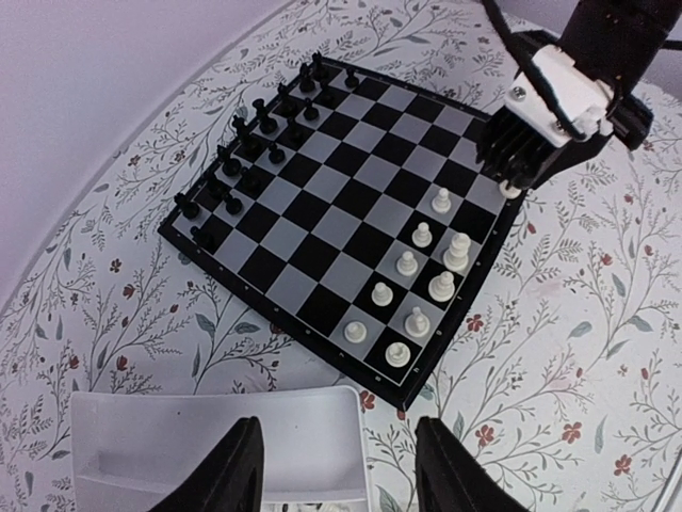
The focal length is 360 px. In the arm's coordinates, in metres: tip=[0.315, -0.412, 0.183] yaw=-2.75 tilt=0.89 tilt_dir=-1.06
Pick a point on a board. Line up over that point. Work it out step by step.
Board: pixel (327, 223)
Where the gripper would land: (373, 419)
Offset right in the picture ≈ -0.033 m
Offset up in the picture ≈ 0.156 m
Picture right, in the arm's axes = (cos(yaw), sin(yaw)) = (cos(-2.75), sin(-2.75)) = (-0.924, -0.382)
Picture up, in the arm's axes = (-sin(yaw), cos(yaw)) = (0.382, -0.924)
Move = offset right × picture right + offset up × picture up = -0.033 × (-0.924, -0.382) + 0.156 × (0.382, -0.924) = (0.090, -0.132) m
Goal = tip + move = (0.315, -0.412) + (0.090, -0.132) = (0.405, -0.544) m
Distance to move = √(0.090² + (-0.132)²) = 0.160 m
Already lined up (within 0.02 m)? 0.160 ≥ 0.02, so no
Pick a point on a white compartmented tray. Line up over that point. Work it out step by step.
White compartmented tray: pixel (135, 445)
Where the gripper would land: (373, 419)
Offset right in the picture ≈ -0.212 m
Offset up in the picture ≈ -0.041 m
Picture right, in the arm's axes = (cos(yaw), sin(yaw)) = (cos(-2.75), sin(-2.75)) = (-0.924, -0.382)
Picture up, in the arm's axes = (-sin(yaw), cos(yaw)) = (0.382, -0.924)
Move = offset right × picture right + offset up × picture up = -0.212 × (-0.924, -0.382) + (-0.041) × (0.382, -0.924) = (0.180, 0.119) m
Goal = tip + move = (0.315, -0.412) + (0.180, 0.119) = (0.495, -0.293) m
Distance to move = √(0.180² + 0.119²) = 0.216 m
Already lined up (within 0.02 m)? 0.216 ≥ 0.02, so no
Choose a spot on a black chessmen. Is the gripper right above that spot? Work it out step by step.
Black chessmen: pixel (269, 123)
Where the gripper would land: (373, 419)
Offset right in the picture ≈ -0.093 m
Offset up in the picture ≈ 0.274 m
Picture right, in the arm's axes = (cos(yaw), sin(yaw)) = (cos(-2.75), sin(-2.75)) = (-0.924, -0.382)
Picture up, in the arm's axes = (-sin(yaw), cos(yaw)) = (0.382, -0.924)
Move = offset right × picture right + offset up × picture up = -0.093 × (-0.924, -0.382) + 0.274 × (0.382, -0.924) = (0.191, -0.218) m
Goal = tip + move = (0.315, -0.412) + (0.191, -0.218) = (0.506, -0.630) m
Distance to move = √(0.191² + (-0.218)²) = 0.290 m
Lined up (within 0.02 m)? 0.290 ≥ 0.02, so no
